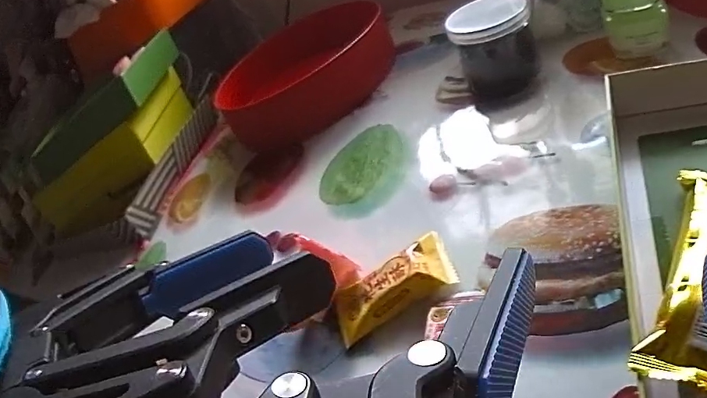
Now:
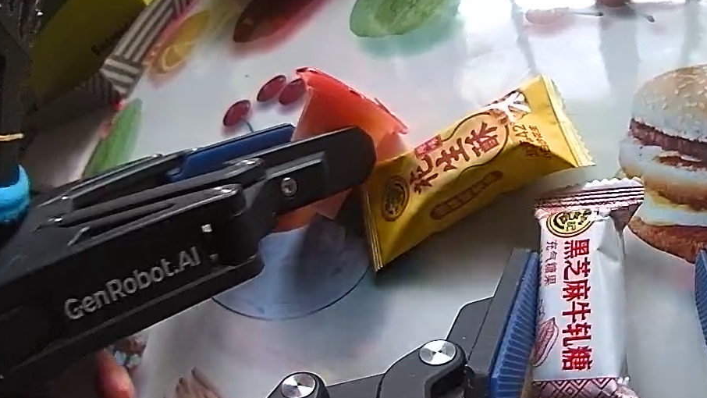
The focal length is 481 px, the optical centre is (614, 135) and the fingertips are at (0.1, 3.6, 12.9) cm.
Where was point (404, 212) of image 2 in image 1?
[359, 315]
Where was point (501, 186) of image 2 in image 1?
[411, 296]
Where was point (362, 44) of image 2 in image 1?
[329, 209]
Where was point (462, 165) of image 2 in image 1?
[387, 286]
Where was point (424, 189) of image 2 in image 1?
[368, 301]
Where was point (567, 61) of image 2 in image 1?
[452, 218]
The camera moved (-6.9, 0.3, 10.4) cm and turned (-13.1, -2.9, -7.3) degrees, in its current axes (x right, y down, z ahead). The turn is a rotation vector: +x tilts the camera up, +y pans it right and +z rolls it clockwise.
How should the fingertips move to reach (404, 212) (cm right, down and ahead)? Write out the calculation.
Match in image 1: (359, 315)
Lens distortion: too large to triangulate
Depth ≈ 13.6 cm
Right of the camera ≈ -6.4 cm
Down from the camera ≈ 2.4 cm
From the fingertips = (right, down, depth) - fingertips = (-6.4, 2.4, 13.6) - (0.1, 3.6, 12.9) = (-6.5, -1.2, 0.7) cm
Would closing now pinch that exact spot? no
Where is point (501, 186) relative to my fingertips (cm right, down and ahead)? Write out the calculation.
Match in image 1: (411, 296)
Lens distortion: too large to triangulate
Depth ≈ 14.3 cm
Right of the camera = (x - centre x) × depth / focal length = (501 - 614) × 14.3 / 481 = -3.4 cm
Down from the camera = (y - centre y) × depth / focal length = (186 - 135) × 14.3 / 481 = 1.5 cm
From the fingertips = (right, down, depth) - fingertips = (-3.4, 1.5, 14.3) - (0.1, 3.6, 12.9) = (-3.5, -2.1, 1.4) cm
Would closing now pinch that exact spot? no
